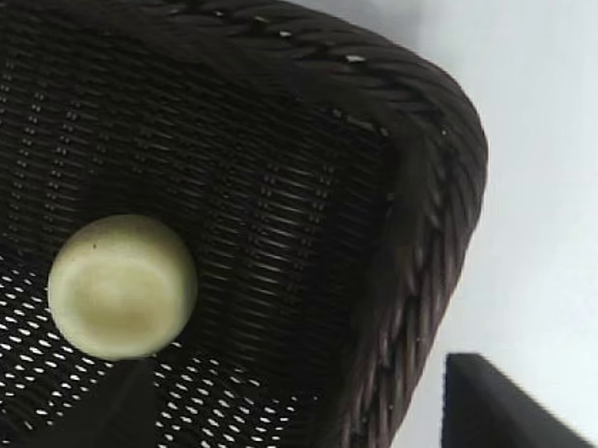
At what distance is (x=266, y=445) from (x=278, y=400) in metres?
0.026

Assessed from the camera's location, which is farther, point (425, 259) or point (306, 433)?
point (306, 433)

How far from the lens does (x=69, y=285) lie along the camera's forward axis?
29.3cm

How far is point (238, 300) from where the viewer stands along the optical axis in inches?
12.41

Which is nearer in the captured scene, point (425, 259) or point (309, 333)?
point (425, 259)

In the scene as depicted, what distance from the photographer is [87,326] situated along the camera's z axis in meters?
0.294

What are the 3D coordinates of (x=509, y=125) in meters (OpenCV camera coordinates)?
(0.080, -0.038, 0.281)

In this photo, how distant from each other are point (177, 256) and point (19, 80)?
0.119 metres

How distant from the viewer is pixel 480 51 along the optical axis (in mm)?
282

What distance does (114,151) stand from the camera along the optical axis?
0.327 metres

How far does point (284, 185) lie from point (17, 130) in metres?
0.133

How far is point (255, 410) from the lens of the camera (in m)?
0.308

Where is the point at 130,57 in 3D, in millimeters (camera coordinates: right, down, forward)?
(-74, -73, 319)

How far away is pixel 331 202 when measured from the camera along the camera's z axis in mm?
300

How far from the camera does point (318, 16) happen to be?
20.0 cm

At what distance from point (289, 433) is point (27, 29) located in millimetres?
214

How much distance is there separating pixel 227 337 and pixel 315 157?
3.47 inches

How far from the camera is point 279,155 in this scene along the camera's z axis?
0.304 meters

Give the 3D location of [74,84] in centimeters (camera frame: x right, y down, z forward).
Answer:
(-10.1, -6.3, 32.8)

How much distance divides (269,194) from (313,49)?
116mm
